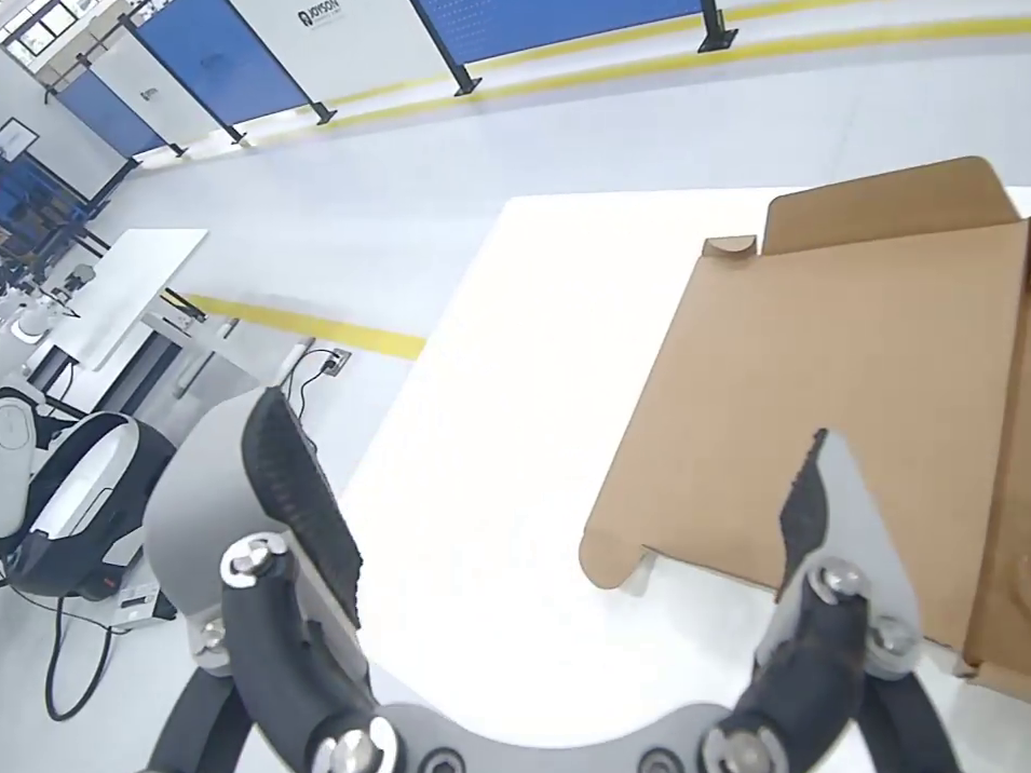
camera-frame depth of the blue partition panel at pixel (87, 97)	432.6 cm
